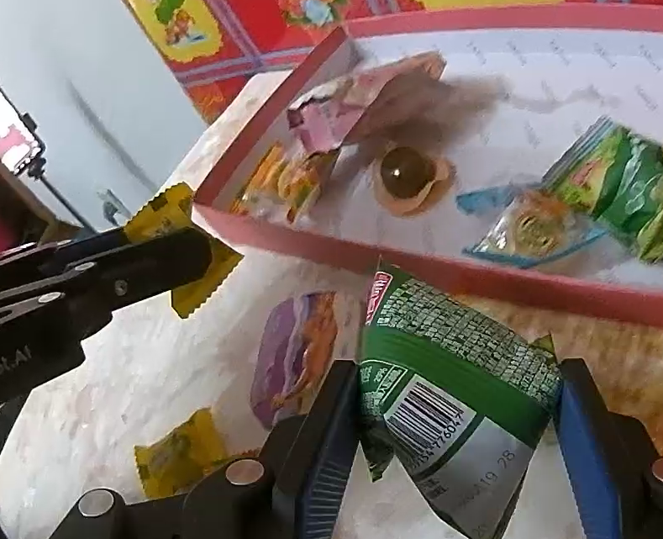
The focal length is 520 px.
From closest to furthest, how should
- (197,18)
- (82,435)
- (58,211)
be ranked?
(82,435) → (197,18) → (58,211)

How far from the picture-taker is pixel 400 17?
30.5 cm

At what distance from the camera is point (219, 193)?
29.2cm

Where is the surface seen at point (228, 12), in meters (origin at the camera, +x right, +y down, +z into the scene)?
(-0.094, -0.204, 0.380)

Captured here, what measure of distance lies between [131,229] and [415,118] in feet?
0.55

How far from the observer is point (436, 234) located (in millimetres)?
223

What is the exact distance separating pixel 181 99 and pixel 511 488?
22.35 inches

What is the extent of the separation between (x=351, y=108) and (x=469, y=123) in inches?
2.83

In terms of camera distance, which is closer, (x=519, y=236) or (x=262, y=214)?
(x=519, y=236)

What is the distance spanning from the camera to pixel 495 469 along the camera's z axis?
9.8cm

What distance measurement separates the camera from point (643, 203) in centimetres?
14.9

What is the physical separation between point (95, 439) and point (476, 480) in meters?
0.24

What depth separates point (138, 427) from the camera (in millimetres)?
248

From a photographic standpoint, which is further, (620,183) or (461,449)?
(620,183)

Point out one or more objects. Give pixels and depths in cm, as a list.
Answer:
- green packet [451,371]: 10.5 cm
- purple packet [292,362]: 20.2 cm

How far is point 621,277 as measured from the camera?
168 millimetres

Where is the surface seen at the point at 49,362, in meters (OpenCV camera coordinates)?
(-0.075, 0.024, 0.119)

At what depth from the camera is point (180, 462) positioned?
204 mm
